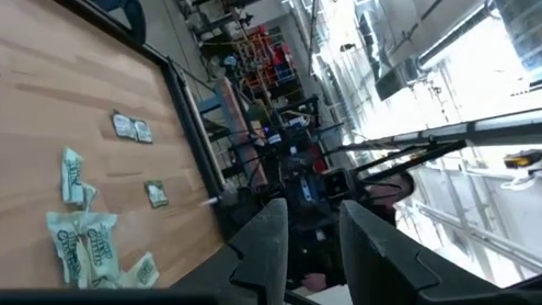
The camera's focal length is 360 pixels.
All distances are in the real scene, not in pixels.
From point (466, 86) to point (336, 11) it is 206 cm.
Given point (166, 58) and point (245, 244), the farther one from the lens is point (166, 58).
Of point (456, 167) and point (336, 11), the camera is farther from point (336, 11).
